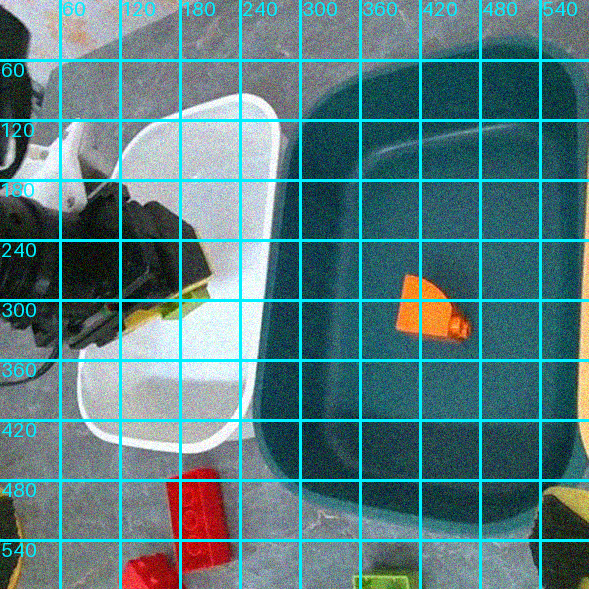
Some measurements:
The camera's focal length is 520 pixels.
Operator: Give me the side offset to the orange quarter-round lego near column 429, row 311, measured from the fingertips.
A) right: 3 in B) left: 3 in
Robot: A
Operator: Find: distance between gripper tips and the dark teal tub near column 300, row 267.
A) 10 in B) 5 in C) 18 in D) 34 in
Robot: A
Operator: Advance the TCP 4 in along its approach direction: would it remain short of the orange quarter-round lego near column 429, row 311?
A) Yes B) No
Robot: A
